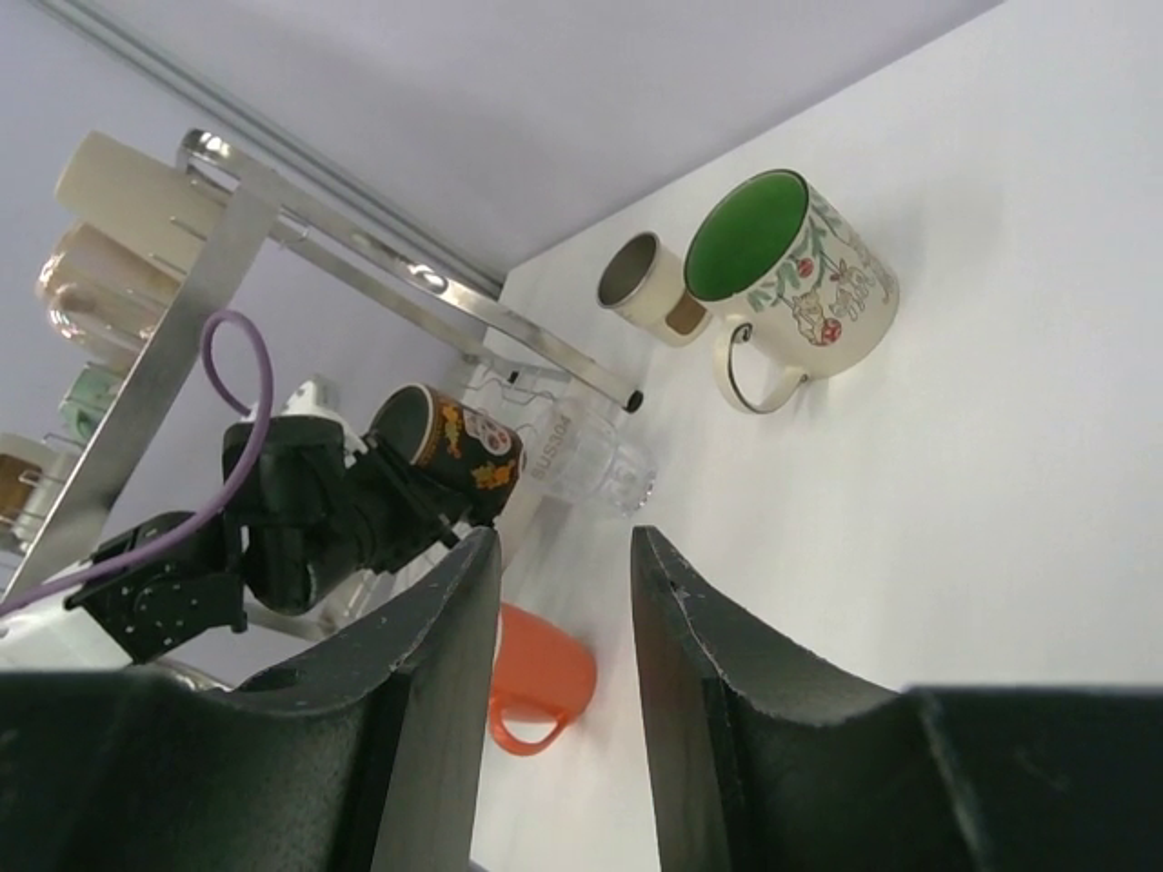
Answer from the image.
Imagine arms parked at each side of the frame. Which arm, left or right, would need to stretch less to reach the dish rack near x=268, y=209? Left.
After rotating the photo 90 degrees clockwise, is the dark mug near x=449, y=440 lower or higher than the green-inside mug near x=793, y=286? Higher.
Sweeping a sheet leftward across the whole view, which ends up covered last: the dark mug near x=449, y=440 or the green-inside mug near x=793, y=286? The dark mug.
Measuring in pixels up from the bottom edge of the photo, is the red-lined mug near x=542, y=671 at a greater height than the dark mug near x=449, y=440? No.
